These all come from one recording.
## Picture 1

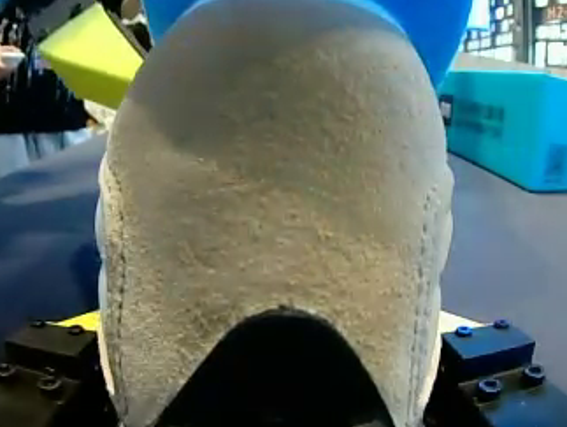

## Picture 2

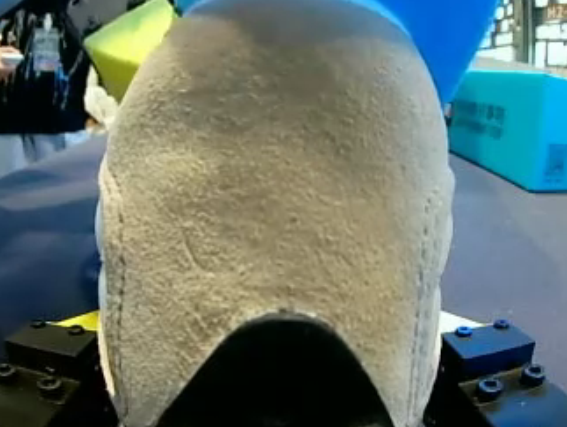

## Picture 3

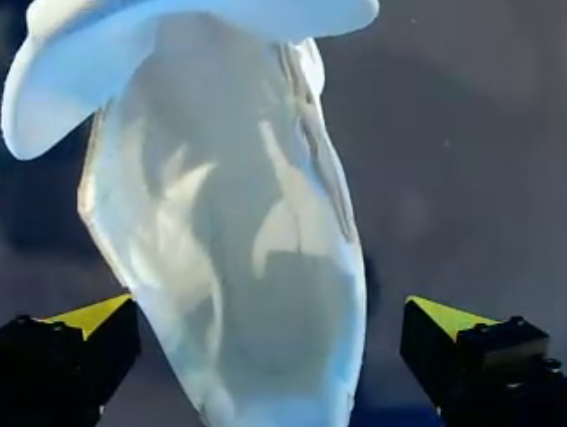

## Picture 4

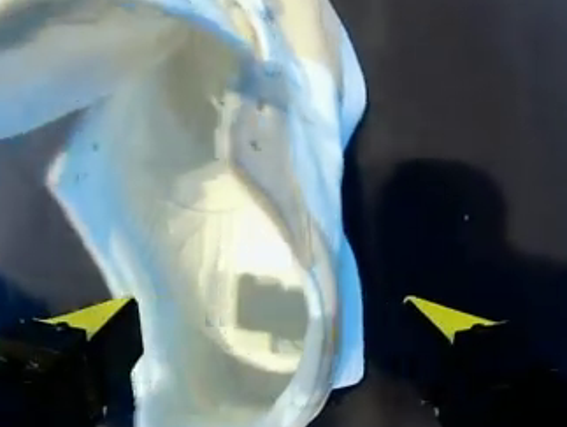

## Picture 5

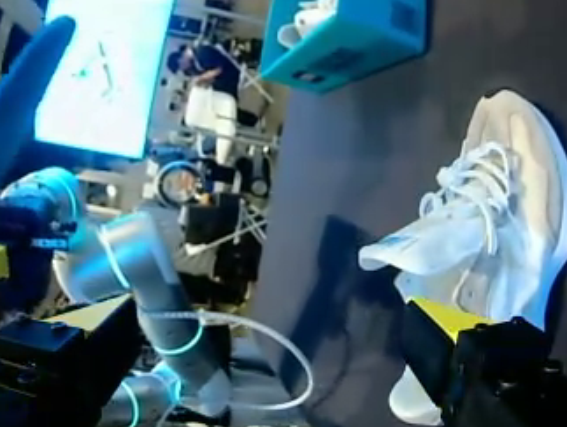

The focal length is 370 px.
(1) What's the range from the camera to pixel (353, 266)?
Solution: 0.578 metres
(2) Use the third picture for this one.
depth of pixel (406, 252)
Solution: 0.224 metres
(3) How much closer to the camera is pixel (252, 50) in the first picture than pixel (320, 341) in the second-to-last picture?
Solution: 0.052 metres
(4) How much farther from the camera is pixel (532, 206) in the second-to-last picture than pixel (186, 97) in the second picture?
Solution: 0.109 metres
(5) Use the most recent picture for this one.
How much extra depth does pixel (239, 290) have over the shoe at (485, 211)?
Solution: 3.440 metres
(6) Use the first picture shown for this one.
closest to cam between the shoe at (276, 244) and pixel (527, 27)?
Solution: The shoe at (276, 244)
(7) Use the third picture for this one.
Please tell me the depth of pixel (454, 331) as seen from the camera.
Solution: 0.083 metres
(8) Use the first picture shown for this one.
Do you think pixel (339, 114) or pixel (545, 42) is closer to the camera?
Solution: Pixel (339, 114)
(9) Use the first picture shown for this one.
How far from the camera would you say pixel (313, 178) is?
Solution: 0.063 metres
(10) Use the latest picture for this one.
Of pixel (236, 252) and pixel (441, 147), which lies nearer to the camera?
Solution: Pixel (441, 147)
